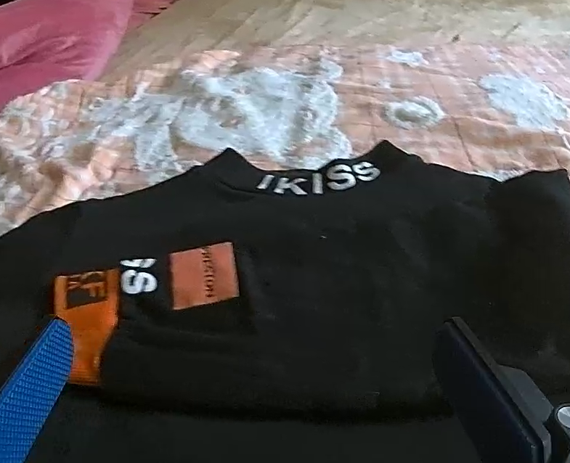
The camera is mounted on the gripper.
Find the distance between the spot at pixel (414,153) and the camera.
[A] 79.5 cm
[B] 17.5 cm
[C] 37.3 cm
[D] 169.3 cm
C
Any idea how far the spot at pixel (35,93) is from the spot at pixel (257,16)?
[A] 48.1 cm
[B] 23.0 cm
A
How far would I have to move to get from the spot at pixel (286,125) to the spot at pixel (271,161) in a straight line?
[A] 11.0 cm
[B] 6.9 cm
B
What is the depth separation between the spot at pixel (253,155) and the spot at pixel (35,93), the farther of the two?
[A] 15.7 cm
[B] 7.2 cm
A
